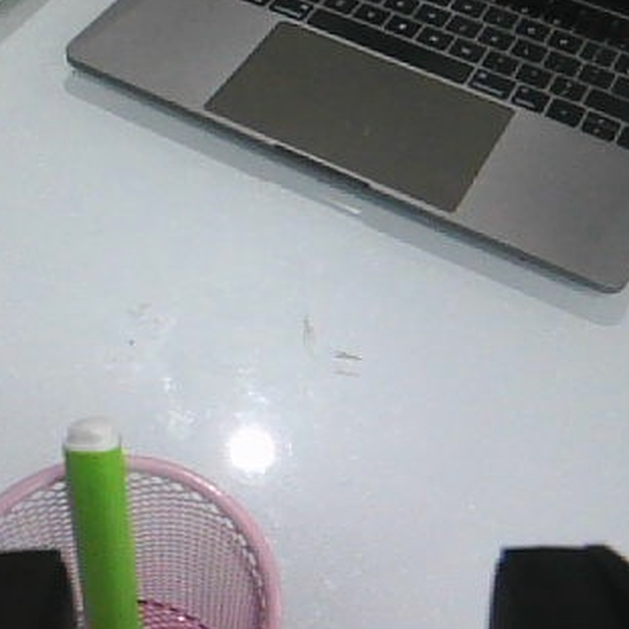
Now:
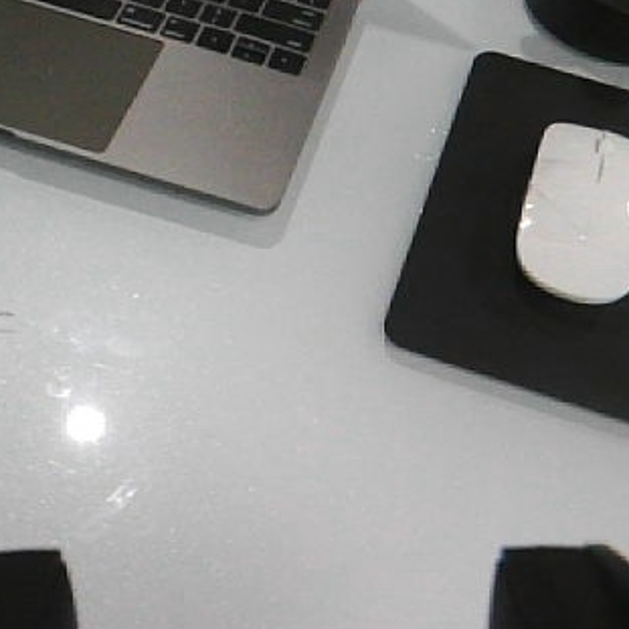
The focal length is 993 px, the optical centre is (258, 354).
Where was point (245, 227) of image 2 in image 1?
[588, 303]
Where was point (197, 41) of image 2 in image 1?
[546, 112]
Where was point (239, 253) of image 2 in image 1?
[581, 329]
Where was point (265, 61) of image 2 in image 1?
[615, 138]
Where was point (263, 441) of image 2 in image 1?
[604, 525]
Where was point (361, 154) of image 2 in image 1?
out of view
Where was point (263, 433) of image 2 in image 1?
[604, 516]
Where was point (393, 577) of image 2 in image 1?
out of view
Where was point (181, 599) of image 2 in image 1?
out of view
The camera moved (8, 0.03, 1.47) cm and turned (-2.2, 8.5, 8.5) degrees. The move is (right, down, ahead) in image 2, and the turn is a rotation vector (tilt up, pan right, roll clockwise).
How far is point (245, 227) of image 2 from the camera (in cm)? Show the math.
In image 1: (588, 303)
Lens distortion: small
Corrected for the turn = (588, 303) rotated by (2.2, -8.5, -8.5) degrees = (419, 231)
Parallax in x = 419 - 245 = 174 px
Pixels from centre = 419 - 258 = 161 px
Depth = (focal length × move right - pixels from centre × move ahead) / parallax = (993 × 8 - 161 × 1.47) / 174 = (7944 - 236.67) / 174 = 7707.33 / 174 = 44.3 cm
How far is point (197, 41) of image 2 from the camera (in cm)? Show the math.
In image 1: (546, 112)
Lens distortion: small
Corrected for the turn = (546, 112) rotated by (2.2, -8.5, -8.5) degrees = (354, 50)
Parallax in x = 354 - 197 = 157 px
Pixels from centre = 354 - 258 = 96 px
Depth = (focal length × move right - pixels from centre × move ahead) / parallax = (993 × 8 - 96 × 1.47) / 157 = (7944 - 141.12) / 157 = 7802.88 / 157 = 49.7 cm
